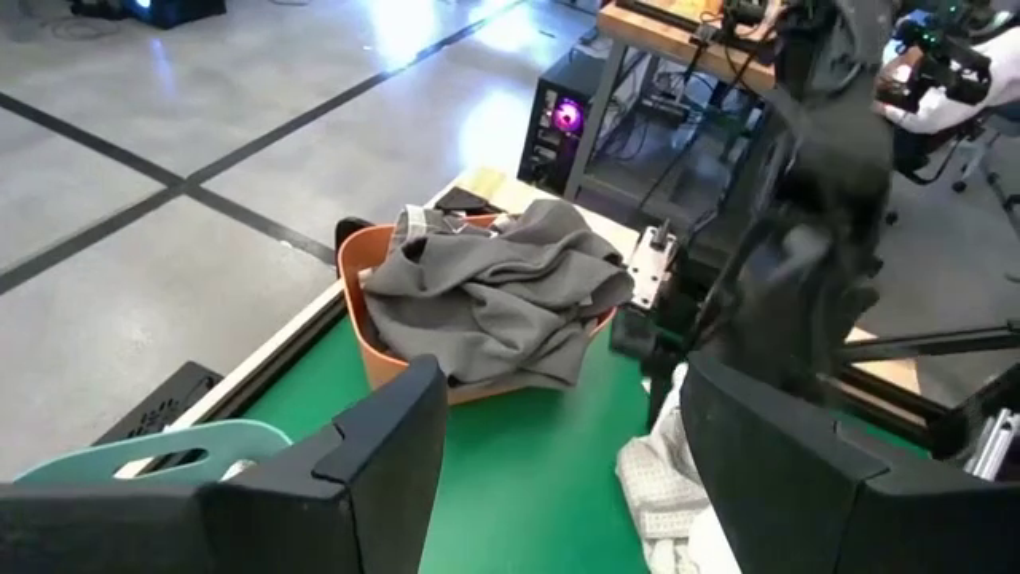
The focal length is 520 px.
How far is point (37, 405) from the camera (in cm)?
128.8
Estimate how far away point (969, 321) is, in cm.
227.3
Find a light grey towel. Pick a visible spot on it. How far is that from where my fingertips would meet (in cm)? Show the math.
Where the fingertips would meet: pixel (562, 382), depth ≈ 11.0 cm
Light grey towel: pixel (486, 297), depth ≈ 49.8 cm
Forward = object depth − fingertip depth = 49.8 − 11.0 = 38.8 cm
Right of the fingertips ≈ -3.7 cm
Down from the fingertips ≈ -1.4 cm
Distance = √(forward² + right² + down²) = √(38.8² + (-3.7)² + (-1.4)²) = 39.0 cm
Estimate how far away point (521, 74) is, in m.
3.23
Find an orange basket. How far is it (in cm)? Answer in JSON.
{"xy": [362, 249], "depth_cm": 55.5}
